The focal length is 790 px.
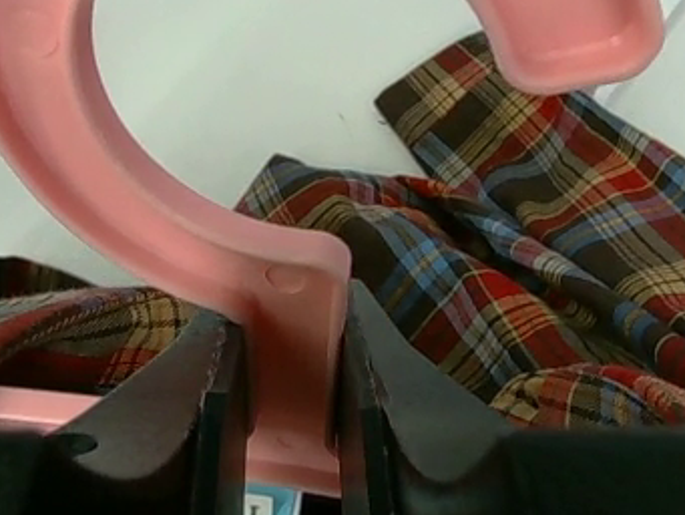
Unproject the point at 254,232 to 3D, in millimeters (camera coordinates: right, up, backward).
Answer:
(-12, 4, -110)

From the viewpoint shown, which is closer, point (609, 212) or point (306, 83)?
point (609, 212)

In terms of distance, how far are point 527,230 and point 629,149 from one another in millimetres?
87

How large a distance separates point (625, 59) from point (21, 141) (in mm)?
73

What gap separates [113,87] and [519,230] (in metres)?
0.36

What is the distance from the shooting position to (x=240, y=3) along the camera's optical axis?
0.67 meters

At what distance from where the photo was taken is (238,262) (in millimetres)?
109

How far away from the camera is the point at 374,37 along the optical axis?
2.123ft

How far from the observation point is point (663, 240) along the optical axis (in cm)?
50.2

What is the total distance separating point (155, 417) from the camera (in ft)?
0.28

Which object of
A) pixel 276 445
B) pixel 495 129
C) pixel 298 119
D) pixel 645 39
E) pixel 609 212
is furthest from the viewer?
pixel 298 119

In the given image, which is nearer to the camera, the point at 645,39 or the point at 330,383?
the point at 645,39

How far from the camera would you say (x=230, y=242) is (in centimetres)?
10.7

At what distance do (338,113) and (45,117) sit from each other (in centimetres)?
54.5

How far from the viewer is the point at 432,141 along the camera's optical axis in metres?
0.60

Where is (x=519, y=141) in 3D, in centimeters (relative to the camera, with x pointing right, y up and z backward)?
(12.6, 8.4, -56.7)

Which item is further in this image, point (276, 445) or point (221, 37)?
point (221, 37)

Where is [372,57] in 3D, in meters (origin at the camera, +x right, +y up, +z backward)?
(0.025, 0.166, -0.642)

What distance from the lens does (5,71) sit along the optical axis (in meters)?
0.09

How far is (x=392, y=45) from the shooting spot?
0.64 m

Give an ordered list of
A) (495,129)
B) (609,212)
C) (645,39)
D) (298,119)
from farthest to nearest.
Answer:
(298,119) → (495,129) → (609,212) → (645,39)

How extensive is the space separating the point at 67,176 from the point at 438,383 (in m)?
0.05

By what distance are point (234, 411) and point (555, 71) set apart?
5.4cm
